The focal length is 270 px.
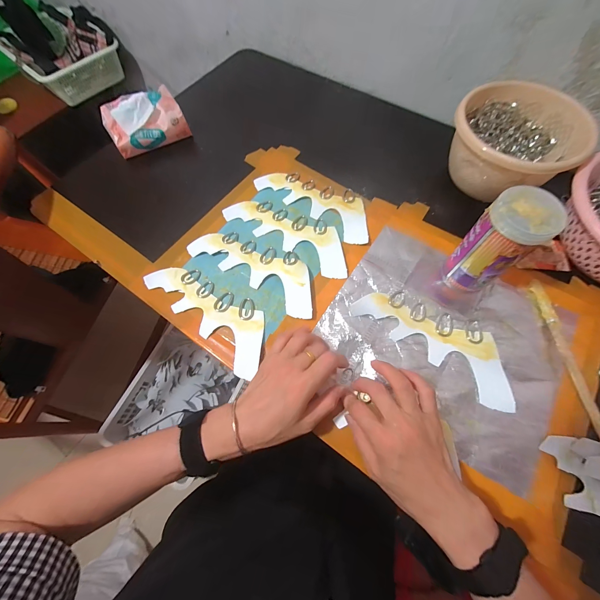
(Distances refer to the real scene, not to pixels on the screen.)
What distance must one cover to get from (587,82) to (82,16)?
4.744ft

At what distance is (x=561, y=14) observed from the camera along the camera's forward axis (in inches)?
14.05

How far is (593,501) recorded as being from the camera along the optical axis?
28.4 centimetres

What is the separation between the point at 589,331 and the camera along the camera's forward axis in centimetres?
36.2

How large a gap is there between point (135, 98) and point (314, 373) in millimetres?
551

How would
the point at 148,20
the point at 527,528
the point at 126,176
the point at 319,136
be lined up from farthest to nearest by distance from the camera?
the point at 148,20 → the point at 319,136 → the point at 126,176 → the point at 527,528

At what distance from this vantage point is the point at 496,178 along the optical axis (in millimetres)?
388

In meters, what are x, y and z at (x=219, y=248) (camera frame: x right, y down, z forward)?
(-0.123, -0.079, 0.421)

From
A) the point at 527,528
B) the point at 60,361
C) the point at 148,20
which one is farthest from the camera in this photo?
the point at 148,20

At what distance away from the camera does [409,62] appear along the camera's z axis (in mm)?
558

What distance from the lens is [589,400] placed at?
0.306 metres

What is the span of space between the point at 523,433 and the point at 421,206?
0.341 metres

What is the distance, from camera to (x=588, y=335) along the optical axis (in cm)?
35.9

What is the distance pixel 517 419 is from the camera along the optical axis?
12.66 inches

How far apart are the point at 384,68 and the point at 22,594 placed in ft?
2.853

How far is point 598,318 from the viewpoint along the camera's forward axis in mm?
369

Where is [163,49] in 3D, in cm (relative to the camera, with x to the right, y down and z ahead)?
(-41.7, -76.8, 84.1)

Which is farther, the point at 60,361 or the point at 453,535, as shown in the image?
the point at 60,361

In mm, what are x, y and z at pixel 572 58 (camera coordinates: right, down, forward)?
(371, -329, 374)

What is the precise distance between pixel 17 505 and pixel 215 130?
58.1 centimetres

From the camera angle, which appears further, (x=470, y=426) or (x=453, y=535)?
(x=470, y=426)

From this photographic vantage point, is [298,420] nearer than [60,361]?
Yes

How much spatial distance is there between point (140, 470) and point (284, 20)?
81.8cm
